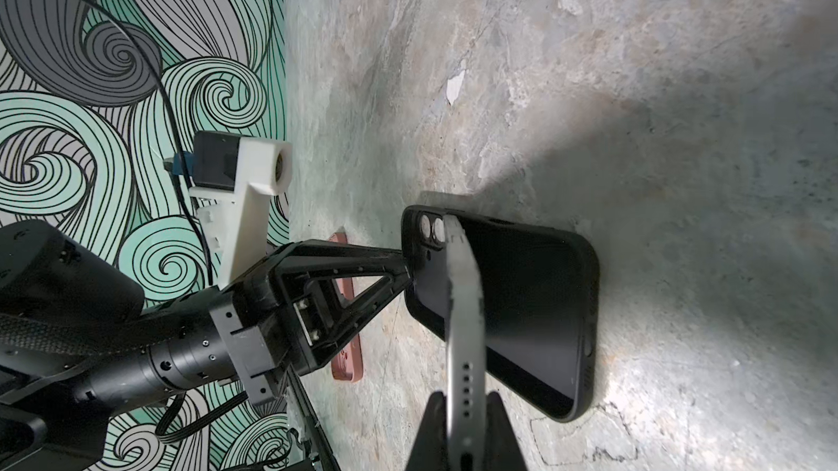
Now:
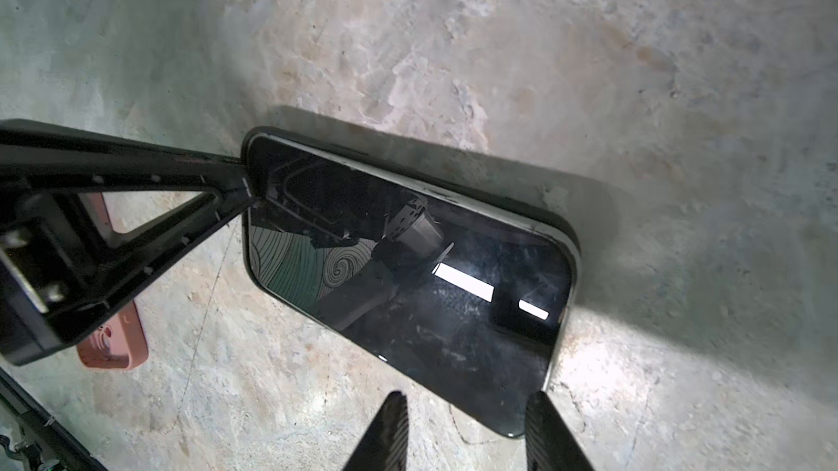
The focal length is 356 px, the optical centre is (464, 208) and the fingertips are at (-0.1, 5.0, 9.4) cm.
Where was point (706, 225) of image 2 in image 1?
[703, 236]
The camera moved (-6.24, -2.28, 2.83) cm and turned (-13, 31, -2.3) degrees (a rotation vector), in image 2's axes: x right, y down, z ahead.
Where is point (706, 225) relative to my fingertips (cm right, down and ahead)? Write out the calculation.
Same point in image 1: (703, 236)
Lens distortion: small
Without the rotation = (703, 236) rotated by (13, -31, 2.3) degrees = (482, 160)
Shift in x = 482 − 706 = -224 px
Pixels from centre = 482 − 464 = 18 px
Depth = (focal length × move right − pixels from centre × move ahead) / shift = (356 × (-6.24) − 18 × 2.83) / (-224) = (-2221.44 − 50.94) / (-224) = -2272.38 / (-224) = 10.1 cm
Right of the camera = (x − centre x) × depth / focal length = (706 − 464) × 10.1 / 356 = 6.9 cm
Down from the camera = (y − centre y) × depth / focal length = (225 − 208) × 10.1 / 356 = 0.5 cm
From the fingertips = (right, down, depth) − fingertips = (6.9, 0.5, 10.1) − (-0.1, 5.0, 9.4) = (7.0, -4.5, 0.7) cm
Between the fingers? no
